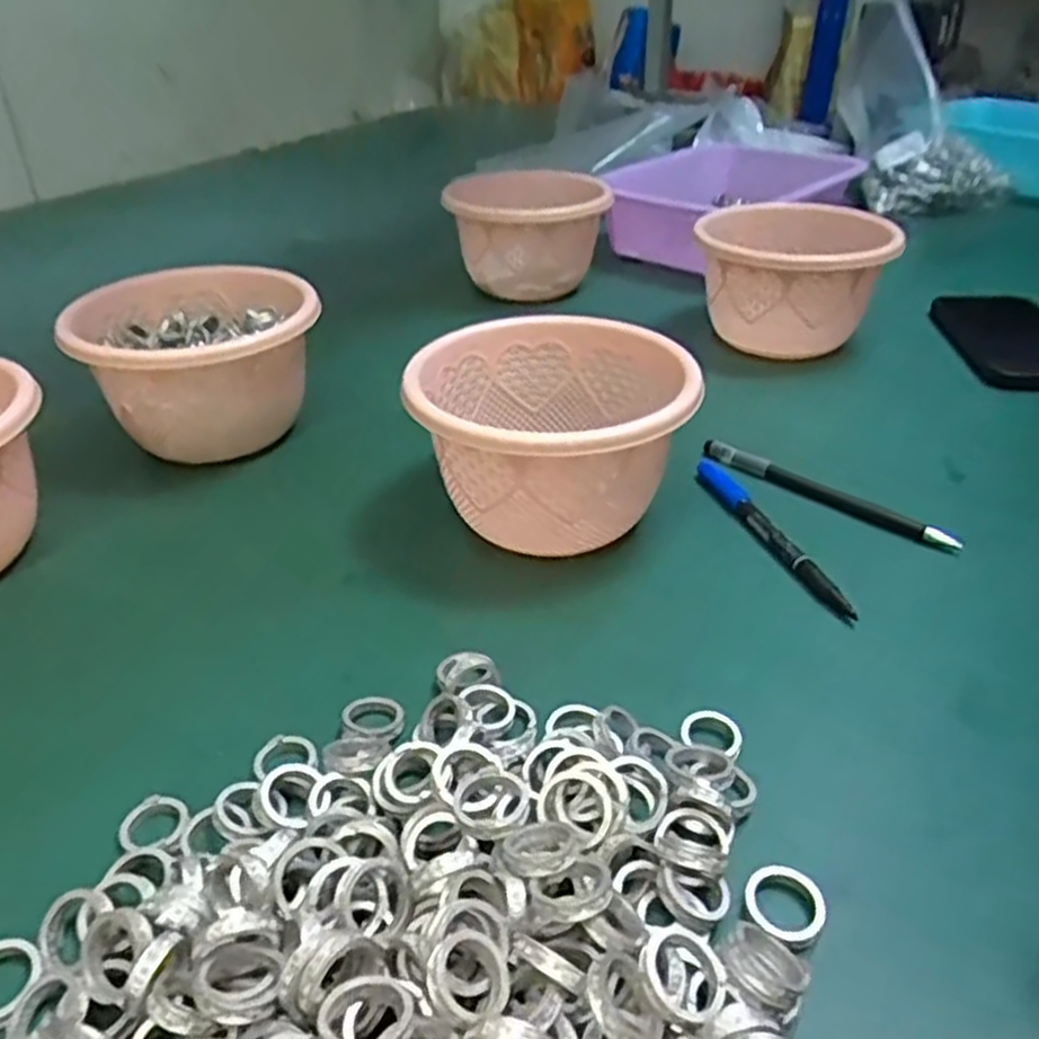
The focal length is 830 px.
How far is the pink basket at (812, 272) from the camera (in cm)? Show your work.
Edge pixels: (696, 239), (905, 239)
Physical size across the view ≈ 16.5 cm
Size in the image = 905 − 696 = 209 px
Distance = focal length × physical size / size in the image = 830 × 16.5 / 209 = 65.5 cm
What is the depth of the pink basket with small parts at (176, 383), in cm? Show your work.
Edge pixels: (53, 326), (313, 326)
Physical size across the view ≈ 16.7 cm
Size in the image = 313 − 53 = 260 px
Distance = focal length × physical size / size in the image = 830 × 16.7 / 260 = 53.3 cm
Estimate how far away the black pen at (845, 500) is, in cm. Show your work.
Edge pixels: (703, 446), (961, 549)
Physical size across the view ≈ 15.9 cm
Size in the image = √((961 − 703)² + (549 − 446)²) = 278 px
Distance = focal length × physical size / size in the image = 830 × 15.9 / 278 = 47.5 cm
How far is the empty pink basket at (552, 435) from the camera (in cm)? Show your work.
Edge pixels: (401, 397), (704, 397)
Physical size across the view ≈ 16.3 cm
Size in the image = 704 − 401 = 303 px
Distance = focal length × physical size / size in the image = 830 × 16.3 / 303 = 44.7 cm
